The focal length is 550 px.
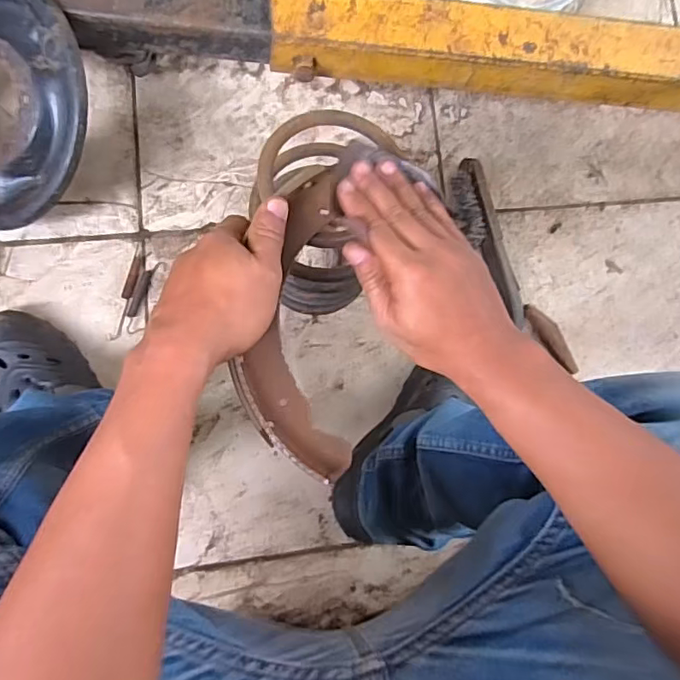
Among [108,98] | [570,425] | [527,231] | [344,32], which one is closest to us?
[570,425]

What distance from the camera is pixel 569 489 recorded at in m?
0.336

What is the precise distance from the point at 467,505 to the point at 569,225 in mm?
442

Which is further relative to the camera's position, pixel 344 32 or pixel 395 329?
pixel 344 32

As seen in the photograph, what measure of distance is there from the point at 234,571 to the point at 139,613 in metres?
0.458

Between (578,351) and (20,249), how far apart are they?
735mm

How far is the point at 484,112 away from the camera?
2.453 feet

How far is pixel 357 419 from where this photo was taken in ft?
2.343

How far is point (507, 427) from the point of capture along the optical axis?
0.351 metres

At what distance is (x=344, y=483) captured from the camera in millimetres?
670

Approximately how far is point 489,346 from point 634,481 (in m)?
0.103

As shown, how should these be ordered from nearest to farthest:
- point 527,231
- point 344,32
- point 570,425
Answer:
point 570,425, point 344,32, point 527,231

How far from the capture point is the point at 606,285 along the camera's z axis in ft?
2.537

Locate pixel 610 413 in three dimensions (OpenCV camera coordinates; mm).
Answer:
(155, 40, 332)

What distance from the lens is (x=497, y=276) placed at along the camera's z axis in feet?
2.383

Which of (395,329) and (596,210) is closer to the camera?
(395,329)

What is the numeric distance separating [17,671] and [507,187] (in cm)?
72.6

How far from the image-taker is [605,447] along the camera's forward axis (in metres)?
0.323

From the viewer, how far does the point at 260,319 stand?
13.23 inches

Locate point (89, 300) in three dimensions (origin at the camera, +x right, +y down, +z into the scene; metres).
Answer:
(-0.313, -0.053, 0.671)

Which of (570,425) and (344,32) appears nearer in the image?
(570,425)

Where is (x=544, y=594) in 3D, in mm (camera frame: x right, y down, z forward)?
(123, 151, 363)

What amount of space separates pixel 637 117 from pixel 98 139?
2.481 ft
